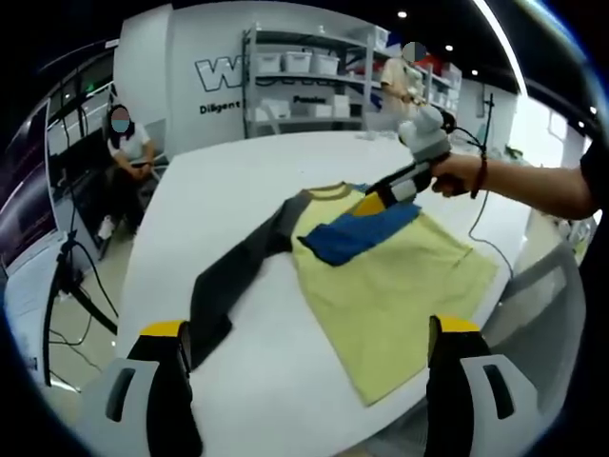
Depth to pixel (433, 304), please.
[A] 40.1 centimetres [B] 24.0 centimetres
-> B
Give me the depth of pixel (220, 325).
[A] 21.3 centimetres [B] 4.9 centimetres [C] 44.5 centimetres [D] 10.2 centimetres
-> A
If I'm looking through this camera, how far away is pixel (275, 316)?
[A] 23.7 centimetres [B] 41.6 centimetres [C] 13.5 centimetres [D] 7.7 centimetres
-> A
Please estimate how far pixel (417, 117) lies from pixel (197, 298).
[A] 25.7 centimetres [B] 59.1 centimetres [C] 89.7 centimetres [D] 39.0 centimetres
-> D
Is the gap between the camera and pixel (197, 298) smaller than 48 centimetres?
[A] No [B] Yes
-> B
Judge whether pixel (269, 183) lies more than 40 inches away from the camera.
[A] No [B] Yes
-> A
